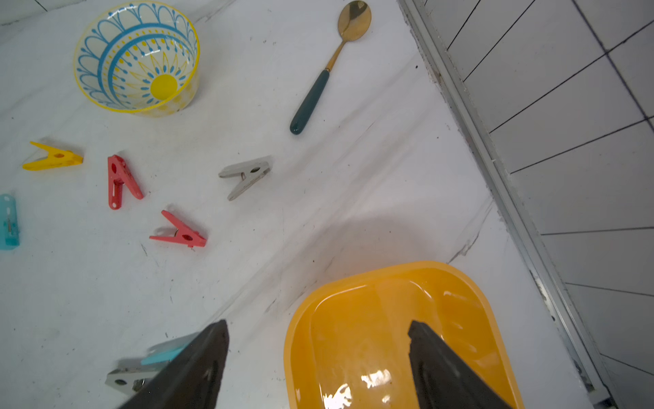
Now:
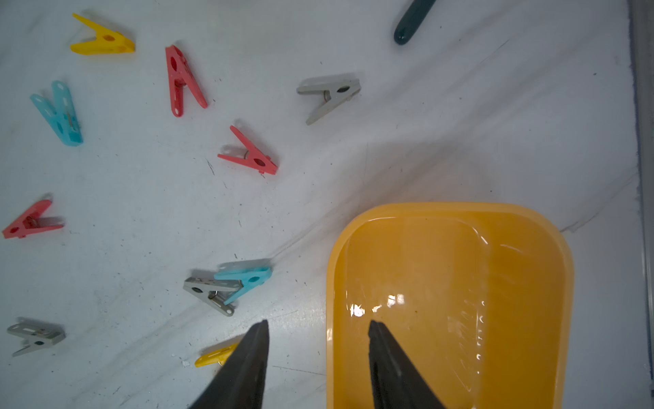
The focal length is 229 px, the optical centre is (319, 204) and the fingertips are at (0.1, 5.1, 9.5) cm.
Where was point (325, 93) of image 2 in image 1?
[242, 174]
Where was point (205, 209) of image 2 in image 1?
[137, 290]
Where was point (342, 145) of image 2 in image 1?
[261, 213]
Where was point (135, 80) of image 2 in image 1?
[79, 184]
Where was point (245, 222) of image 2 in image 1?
[176, 297]
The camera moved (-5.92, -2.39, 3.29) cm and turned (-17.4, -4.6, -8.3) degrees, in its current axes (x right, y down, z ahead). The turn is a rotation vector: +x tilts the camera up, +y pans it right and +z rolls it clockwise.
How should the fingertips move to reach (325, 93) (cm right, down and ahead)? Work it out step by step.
In image 1: (242, 174)
Lens distortion: small
Corrected for the turn = (242, 174) rotated by (17.4, 4.6, 8.3) degrees = (266, 89)
Parallax in x = 266 - 325 = -59 px
Pixels from centre = 266 - 319 = -53 px
Depth = (focal length * move right - pixels from centre * move ahead) / parallax = (229 * (-5.92) - (-53) * 3.29) / (-59) = (-1355.68 - (-174.37)) / (-59) = -1181.31 / (-59) = 20.0 cm
Right of the camera: about 0.5 cm
Down from the camera: about -9.0 cm
From the fingertips = (right, down, depth) - fingertips = (0.5, -9.0, 20.0) - (0.1, 5.1, 9.5) = (0.4, -14.1, 10.5) cm
Between the fingers? no
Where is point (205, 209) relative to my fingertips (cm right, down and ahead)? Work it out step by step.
In image 1: (137, 290)
Lens distortion: small
Corrected for the turn = (137, 290) rotated by (17.4, 4.6, 8.3) degrees = (168, 192)
Parallax in x = 168 - 205 = -37 px
Pixels from centre = 168 - 319 = -151 px
Depth = (focal length * move right - pixels from centre * move ahead) / parallax = (229 * (-5.92) - (-151) * 3.29) / (-37) = (-1355.68 - (-496.79)) / (-37) = -858.89 / (-37) = 23.2 cm
Right of the camera = (x - centre x) * depth / focal length = (205 - 319) * 23.2 / 229 = -11.5 cm
Down from the camera = (y - centre y) * depth / focal length = (209 - 204) * 23.2 / 229 = 0.5 cm
From the fingertips = (right, down, depth) - fingertips = (-11.5, 0.5, 23.2) - (0.1, 5.1, 9.5) = (-11.6, -4.6, 13.7) cm
Between the fingers? no
